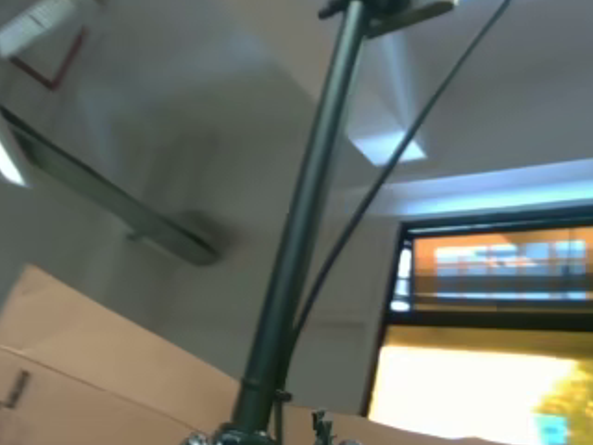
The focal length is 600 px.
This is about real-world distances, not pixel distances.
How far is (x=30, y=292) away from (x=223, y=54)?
2572 mm

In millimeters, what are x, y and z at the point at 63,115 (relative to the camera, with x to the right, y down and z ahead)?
(-1482, -677, 3824)

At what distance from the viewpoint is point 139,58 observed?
3604 mm

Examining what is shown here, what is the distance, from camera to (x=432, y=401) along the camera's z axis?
2.840 m

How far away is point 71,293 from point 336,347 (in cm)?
216.9

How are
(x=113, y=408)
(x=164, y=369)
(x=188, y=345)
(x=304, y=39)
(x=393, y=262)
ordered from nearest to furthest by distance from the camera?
(x=113, y=408), (x=164, y=369), (x=304, y=39), (x=393, y=262), (x=188, y=345)

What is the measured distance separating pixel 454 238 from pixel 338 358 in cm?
88.2

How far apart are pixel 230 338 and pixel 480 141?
5.907 ft

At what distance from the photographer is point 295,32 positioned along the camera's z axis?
8.640ft

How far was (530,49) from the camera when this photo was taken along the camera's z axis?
273.4 cm

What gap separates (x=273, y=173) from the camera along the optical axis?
3.738 metres

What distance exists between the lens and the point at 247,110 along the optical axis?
372.4 cm

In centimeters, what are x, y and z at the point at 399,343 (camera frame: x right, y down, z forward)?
(53.0, 62.8, 309.7)

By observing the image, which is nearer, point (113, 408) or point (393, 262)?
point (113, 408)

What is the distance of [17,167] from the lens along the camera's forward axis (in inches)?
125.05

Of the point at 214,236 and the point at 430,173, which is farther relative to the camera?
the point at 214,236

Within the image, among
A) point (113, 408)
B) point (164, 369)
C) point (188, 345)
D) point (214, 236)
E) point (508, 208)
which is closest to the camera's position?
point (113, 408)

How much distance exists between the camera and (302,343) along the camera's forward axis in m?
3.276

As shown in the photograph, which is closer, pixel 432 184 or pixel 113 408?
pixel 113 408

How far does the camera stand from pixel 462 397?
2769mm

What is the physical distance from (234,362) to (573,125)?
215.0 centimetres

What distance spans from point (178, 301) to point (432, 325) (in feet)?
5.873

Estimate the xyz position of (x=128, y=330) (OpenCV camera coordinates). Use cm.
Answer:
(-35.3, 22.8, 124.9)
